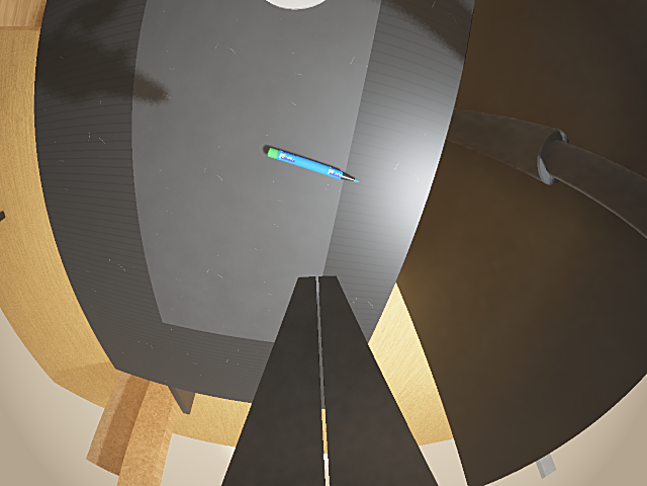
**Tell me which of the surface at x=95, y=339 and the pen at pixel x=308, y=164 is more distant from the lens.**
surface at x=95, y=339

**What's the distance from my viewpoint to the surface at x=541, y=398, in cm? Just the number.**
33.9

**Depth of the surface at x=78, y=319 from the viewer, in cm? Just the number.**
162.6

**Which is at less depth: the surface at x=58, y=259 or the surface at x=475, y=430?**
surface at x=475, y=430

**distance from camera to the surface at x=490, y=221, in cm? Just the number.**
62.3

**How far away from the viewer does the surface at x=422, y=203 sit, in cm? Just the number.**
32.9

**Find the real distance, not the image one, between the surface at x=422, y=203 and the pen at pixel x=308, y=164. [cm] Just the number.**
15.7

